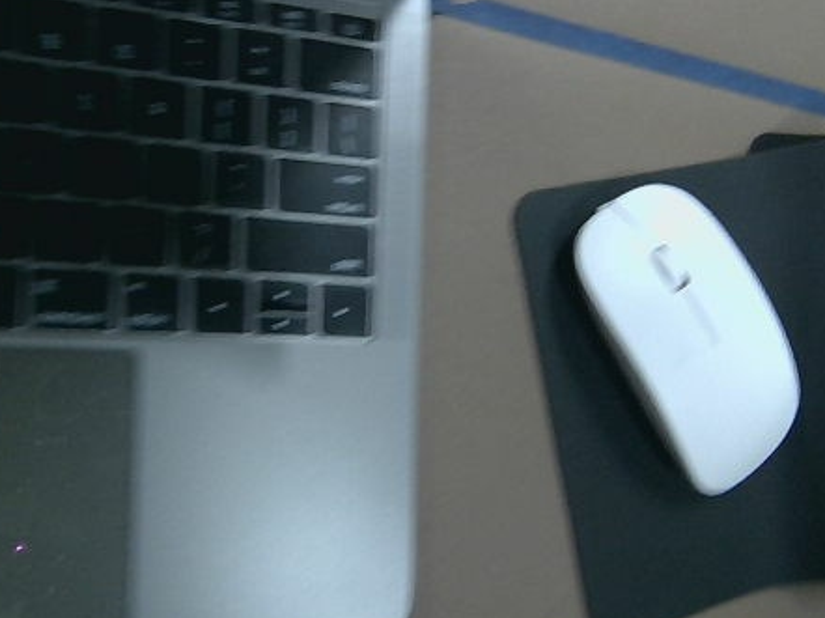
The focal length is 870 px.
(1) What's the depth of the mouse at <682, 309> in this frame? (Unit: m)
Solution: 0.297
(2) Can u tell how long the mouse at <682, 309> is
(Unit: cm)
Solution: 10.8
